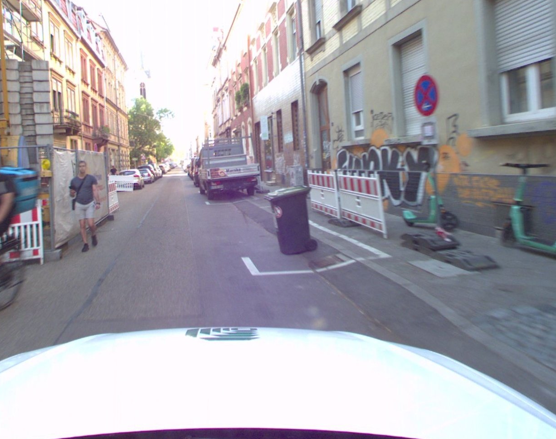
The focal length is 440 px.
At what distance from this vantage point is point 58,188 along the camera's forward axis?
7.47 metres

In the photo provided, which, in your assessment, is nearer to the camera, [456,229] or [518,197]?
[518,197]

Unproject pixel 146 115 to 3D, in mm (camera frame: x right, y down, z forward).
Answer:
(-22607, -17347, 71008)

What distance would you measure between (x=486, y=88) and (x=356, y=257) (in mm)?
3411

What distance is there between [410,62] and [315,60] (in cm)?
611

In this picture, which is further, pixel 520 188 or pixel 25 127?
pixel 25 127

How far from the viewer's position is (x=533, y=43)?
6.53m

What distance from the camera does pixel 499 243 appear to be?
6.72m

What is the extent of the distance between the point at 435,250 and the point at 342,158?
7.55 m

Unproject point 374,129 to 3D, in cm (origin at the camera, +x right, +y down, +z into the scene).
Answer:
(230, -223, 1116)

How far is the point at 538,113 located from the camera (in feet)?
21.8

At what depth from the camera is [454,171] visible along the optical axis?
316 inches

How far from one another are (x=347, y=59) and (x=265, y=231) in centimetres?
589

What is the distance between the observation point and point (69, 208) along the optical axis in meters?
8.10

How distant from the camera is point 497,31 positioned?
7.11m

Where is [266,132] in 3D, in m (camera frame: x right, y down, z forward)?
(-0.68, -4.36, 21.99)

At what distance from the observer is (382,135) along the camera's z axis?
10.8 metres

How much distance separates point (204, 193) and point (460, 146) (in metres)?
14.3

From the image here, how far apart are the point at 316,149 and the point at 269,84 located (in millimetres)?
7788

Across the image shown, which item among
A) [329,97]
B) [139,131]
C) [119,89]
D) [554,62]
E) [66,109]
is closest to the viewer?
[554,62]

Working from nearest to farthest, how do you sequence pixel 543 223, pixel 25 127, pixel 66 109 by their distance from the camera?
pixel 543 223
pixel 25 127
pixel 66 109

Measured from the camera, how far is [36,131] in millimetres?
10642

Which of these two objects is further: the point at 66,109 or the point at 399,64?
the point at 66,109
